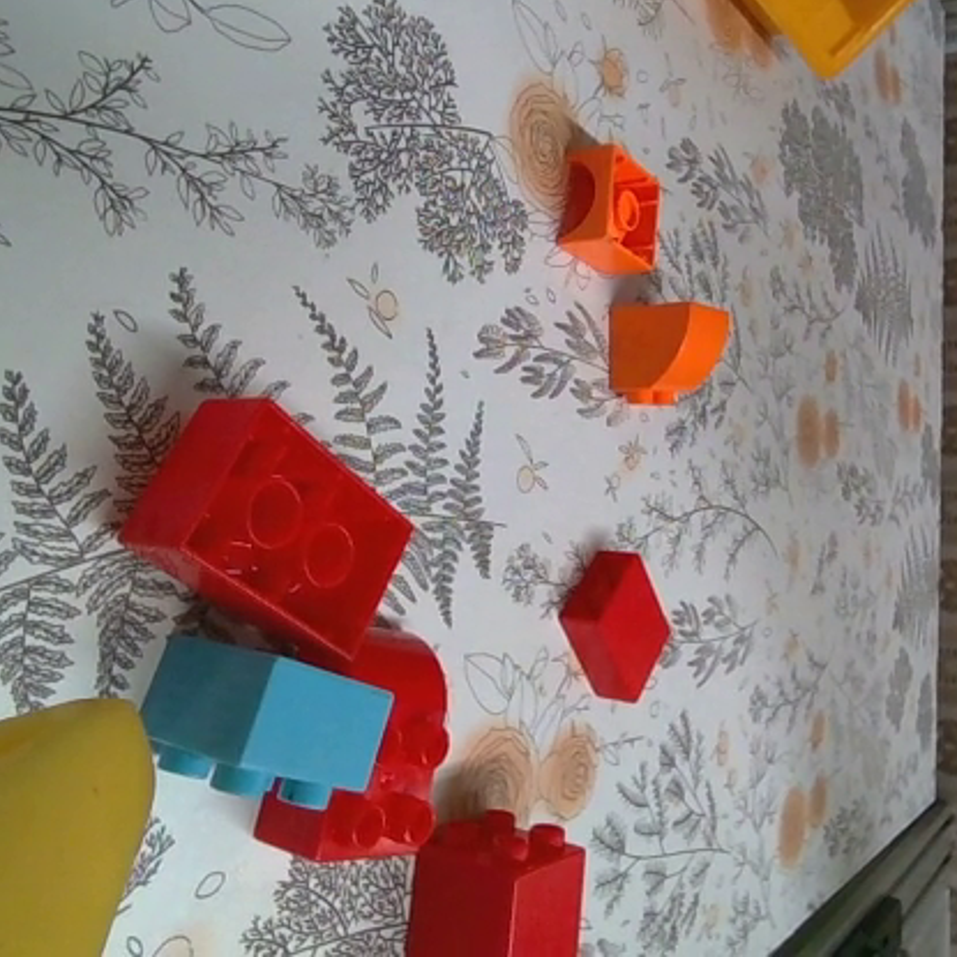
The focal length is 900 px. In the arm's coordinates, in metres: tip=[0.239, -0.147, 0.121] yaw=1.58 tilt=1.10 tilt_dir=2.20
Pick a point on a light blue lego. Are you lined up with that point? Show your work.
Light blue lego: at (236, 716)
Spot straight below the gripper: (49, 643)
Offset right in the picture ≈ 0.019 m
Offset up in the picture ≈ -0.012 m
Picture right, in the arm's axes = (cos(yaw), sin(yaw)) = (cos(1.58), sin(1.58)) = (-0.009, 1.000)
Picture up, in the arm's axes = (-sin(yaw), cos(yaw)) = (-1.000, -0.009)
Move = offset right × picture right + offset up × picture up = 0.019 × (-0.009, 1.000) + (-0.012) × (-1.000, -0.009) = (0.012, 0.019) m
New position = tip + move = (0.239, -0.147) + (0.012, 0.019) = (0.251, -0.128) m
Length of the move = √(0.012² + 0.019²) = 0.022 m
Lined up (within 0.02 m)? 0.022 ≥ 0.02, so no
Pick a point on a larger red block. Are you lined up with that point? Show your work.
Larger red block: at (499, 888)
Spot straight below the gripper: (49, 643)
Offset right in the picture ≈ 0.094 m
Offset up in the picture ≈ -0.069 m
Picture right, in the arm's axes = (cos(yaw), sin(yaw)) = (cos(1.58), sin(1.58)) = (-0.009, 1.000)
Picture up, in the arm's axes = (-sin(yaw), cos(yaw)) = (-1.000, -0.009)
Move = offset right × picture right + offset up × picture up = 0.094 × (-0.009, 1.000) + (-0.069) × (-1.000, -0.009) = (0.068, 0.095) m
New position = tip + move = (0.239, -0.147) + (0.068, 0.095) = (0.307, -0.052) m
Length of the move = √(0.068² + 0.095²) = 0.117 m
Lined up (within 0.02 m)? 0.117 ≥ 0.02, so no
